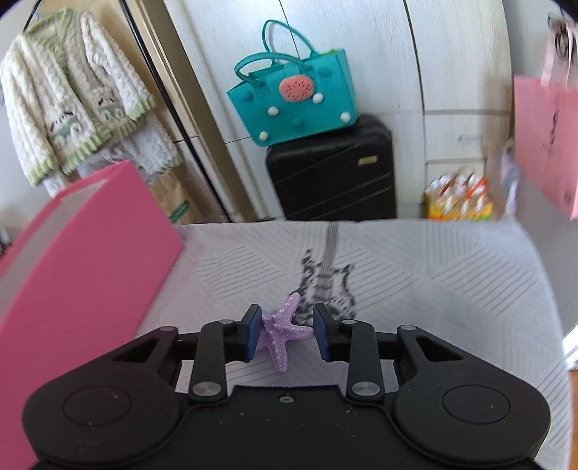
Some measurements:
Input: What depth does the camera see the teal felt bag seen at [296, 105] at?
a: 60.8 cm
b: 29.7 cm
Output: a
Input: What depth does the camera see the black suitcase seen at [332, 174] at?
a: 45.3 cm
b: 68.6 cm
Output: b
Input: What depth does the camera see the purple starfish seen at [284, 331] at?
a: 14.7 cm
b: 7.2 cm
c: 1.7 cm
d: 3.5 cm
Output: a
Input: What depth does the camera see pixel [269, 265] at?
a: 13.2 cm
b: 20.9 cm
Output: b
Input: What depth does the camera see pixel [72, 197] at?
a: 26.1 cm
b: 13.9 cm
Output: a
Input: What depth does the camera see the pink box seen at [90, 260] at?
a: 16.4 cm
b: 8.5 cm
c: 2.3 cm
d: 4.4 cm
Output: a
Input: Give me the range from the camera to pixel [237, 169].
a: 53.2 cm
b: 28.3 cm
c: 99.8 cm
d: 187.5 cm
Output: c
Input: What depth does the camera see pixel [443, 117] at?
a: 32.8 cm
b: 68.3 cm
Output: b
